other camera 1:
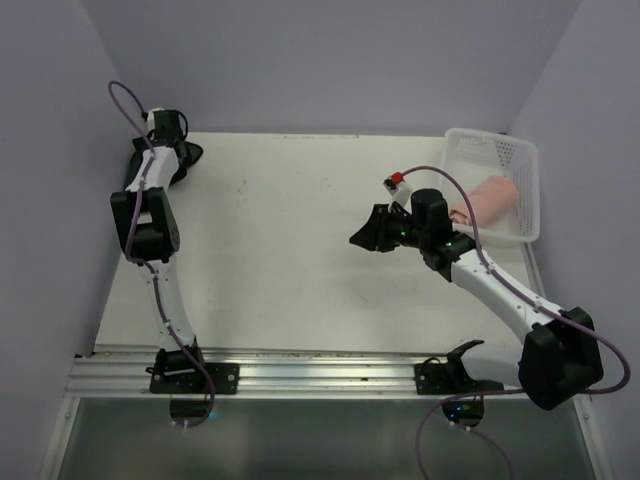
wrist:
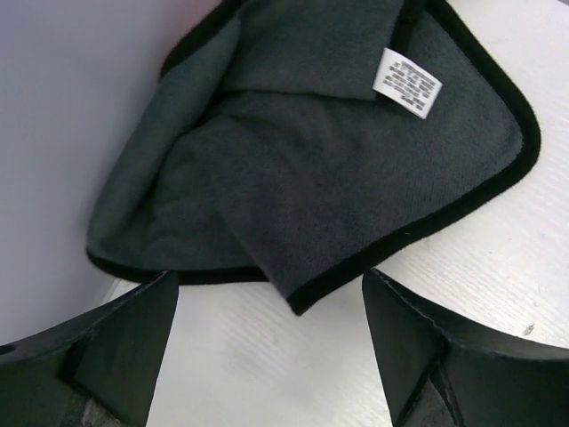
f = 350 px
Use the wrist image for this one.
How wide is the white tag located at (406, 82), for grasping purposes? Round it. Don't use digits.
two centimetres
